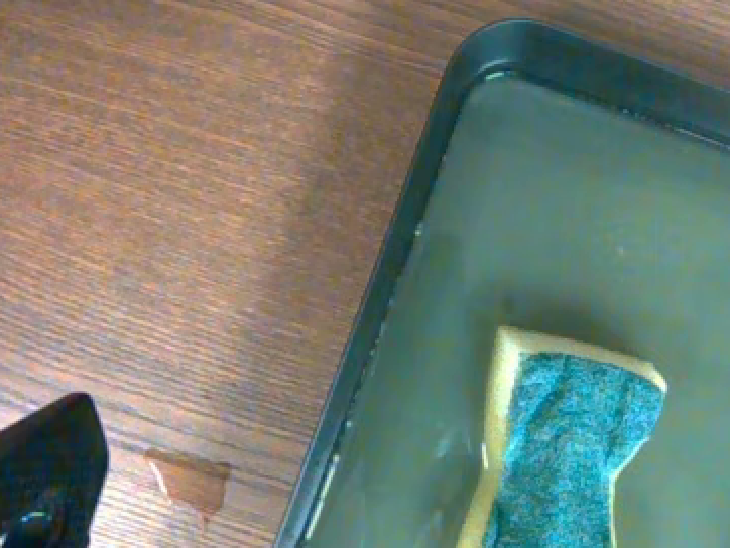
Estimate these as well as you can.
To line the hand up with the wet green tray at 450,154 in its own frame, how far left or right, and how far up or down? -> 0.3 in to the right, then 0.8 in down.
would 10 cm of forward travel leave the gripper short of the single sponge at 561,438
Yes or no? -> No.
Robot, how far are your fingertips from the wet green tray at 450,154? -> 6.2 in.
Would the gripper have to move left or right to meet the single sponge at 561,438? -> Right.
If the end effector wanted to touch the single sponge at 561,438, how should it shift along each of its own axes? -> 1.7 in to the right, then 3.5 in down, then 3.2 in forward.
